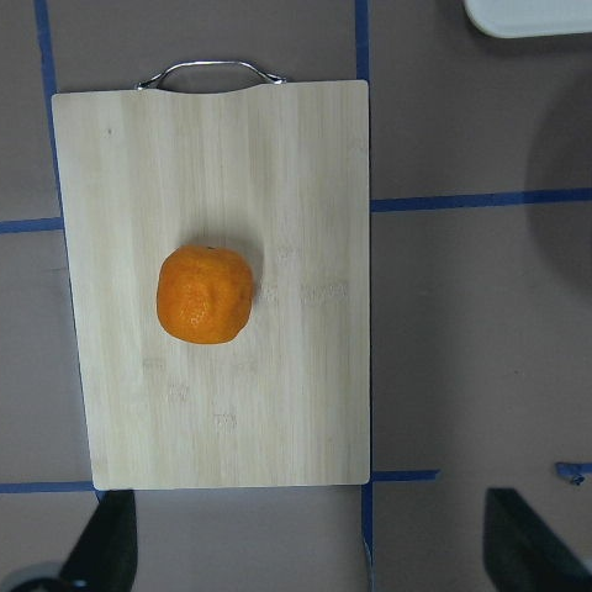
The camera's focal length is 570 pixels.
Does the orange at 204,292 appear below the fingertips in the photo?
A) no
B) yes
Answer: A
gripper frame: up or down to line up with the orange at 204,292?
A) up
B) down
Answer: A
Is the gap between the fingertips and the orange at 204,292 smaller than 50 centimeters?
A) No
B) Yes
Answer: B
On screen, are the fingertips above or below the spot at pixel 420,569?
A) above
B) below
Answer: A
